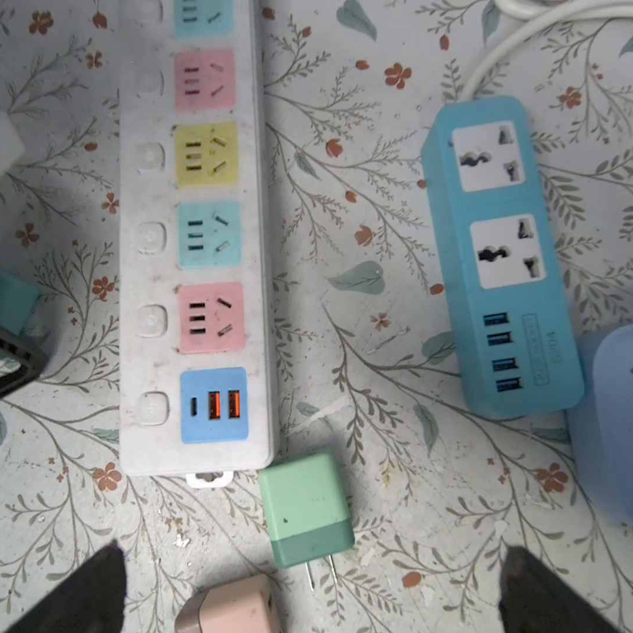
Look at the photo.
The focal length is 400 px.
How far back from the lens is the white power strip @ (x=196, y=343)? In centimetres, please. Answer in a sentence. The white power strip @ (x=196, y=343) has a depth from the camera of 20.3 centimetres.
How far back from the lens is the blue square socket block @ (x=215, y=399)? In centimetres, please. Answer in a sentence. The blue square socket block @ (x=215, y=399) has a depth from the camera of 20.3 centimetres.
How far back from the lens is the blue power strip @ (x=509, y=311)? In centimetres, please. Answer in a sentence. The blue power strip @ (x=509, y=311) has a depth from the camera of 20.1 centimetres.
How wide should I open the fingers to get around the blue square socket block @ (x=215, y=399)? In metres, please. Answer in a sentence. A gripper closing on the blue square socket block @ (x=215, y=399) needs an opening of about 0.033 metres.
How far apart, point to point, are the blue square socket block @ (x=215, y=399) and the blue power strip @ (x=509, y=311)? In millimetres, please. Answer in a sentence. The vector from the blue square socket block @ (x=215, y=399) to the blue power strip @ (x=509, y=311) has a length of 155 millimetres.
